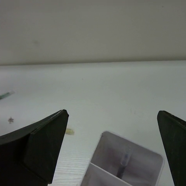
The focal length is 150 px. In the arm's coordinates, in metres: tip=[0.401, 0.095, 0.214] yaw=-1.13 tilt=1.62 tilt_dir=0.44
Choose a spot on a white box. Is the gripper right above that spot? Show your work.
White box: at (147, 164)
Going straight down, the gripper lands at: (120, 175)
Gap right in the picture ≈ 0.045 m
Gap up in the picture ≈ -0.008 m, after correcting for the viewing angle (in raw pixels, the point is above the landing spot)
Picture right, in the arm's axes = (cos(yaw), sin(yaw)) = (cos(-1.13), sin(-1.13)) = (0.427, -0.904)
Picture up, in the arm's axes = (-sin(yaw), cos(yaw)) = (0.904, 0.427)
Move = gap right × picture right + gap up × picture up = 0.045 × (0.427, -0.904) + (-0.008) × (0.904, 0.427) = (0.012, -0.044) m
New position = tip + move = (0.401, 0.095) + (0.012, -0.044) = (0.413, 0.051) m
Length of the move = √(0.012² + (-0.044)²) = 0.046 m
Lined up (within 0.02 m)? 0.046 ≥ 0.02, so no
